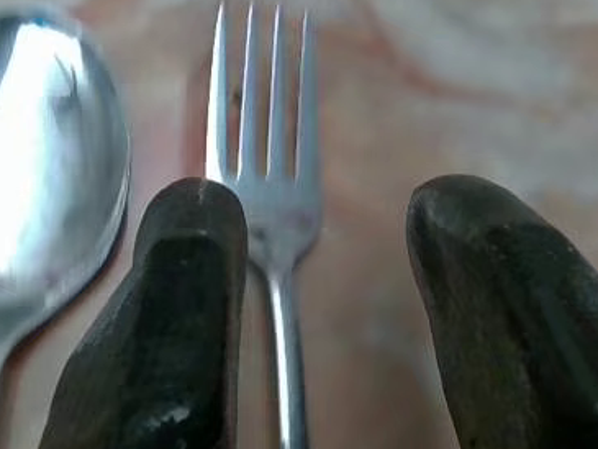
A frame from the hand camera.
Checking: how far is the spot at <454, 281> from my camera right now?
0.09 m
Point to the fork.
<269, 161>
